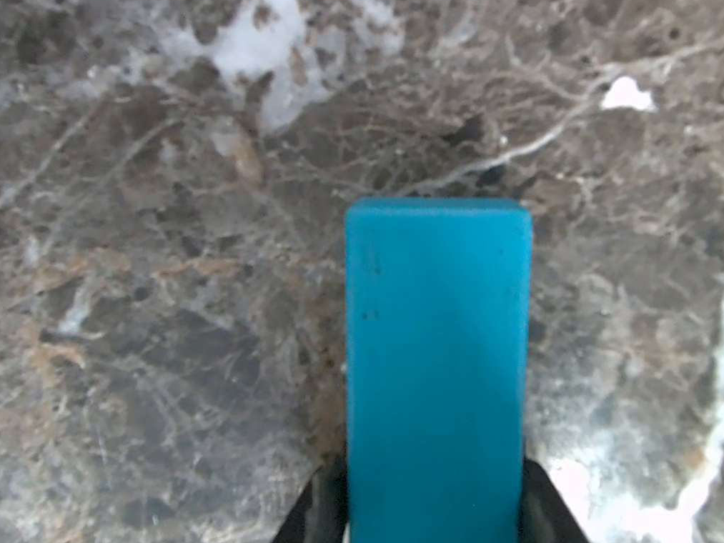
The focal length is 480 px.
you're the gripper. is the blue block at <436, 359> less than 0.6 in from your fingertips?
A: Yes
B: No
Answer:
B
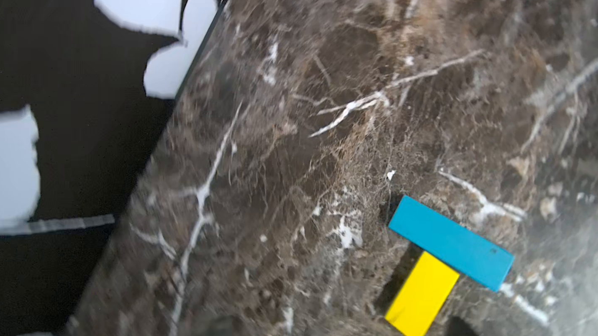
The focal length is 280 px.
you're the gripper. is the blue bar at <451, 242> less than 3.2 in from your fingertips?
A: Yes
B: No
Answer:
B
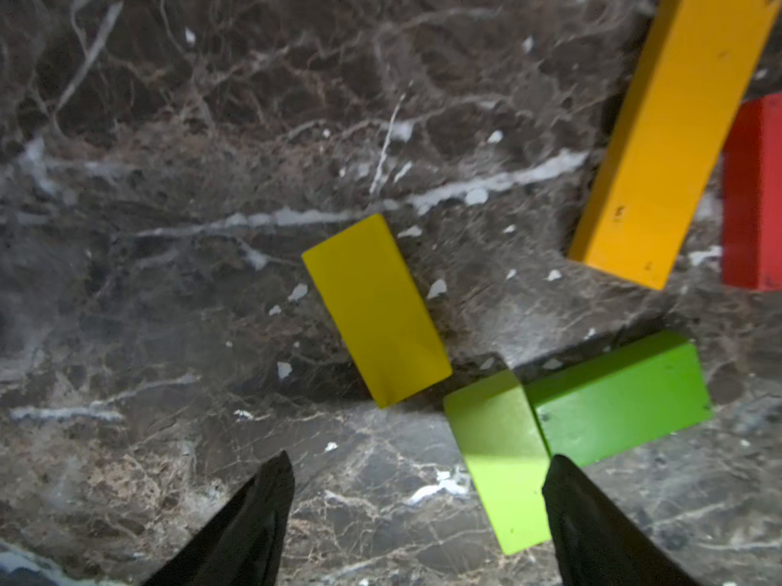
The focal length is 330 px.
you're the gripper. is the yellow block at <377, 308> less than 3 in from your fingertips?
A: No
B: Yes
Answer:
B
